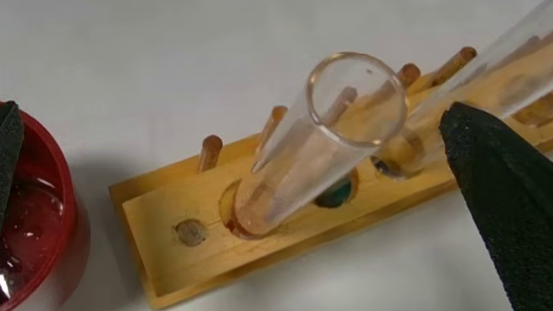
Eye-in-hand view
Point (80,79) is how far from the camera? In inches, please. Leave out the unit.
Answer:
11.4
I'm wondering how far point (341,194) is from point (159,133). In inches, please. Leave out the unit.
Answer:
4.9
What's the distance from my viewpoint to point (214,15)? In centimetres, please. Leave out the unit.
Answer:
32.0
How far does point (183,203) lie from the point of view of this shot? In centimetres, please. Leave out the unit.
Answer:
18.8
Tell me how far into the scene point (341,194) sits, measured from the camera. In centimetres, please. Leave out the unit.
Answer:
20.0
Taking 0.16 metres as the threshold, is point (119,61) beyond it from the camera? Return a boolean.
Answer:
true
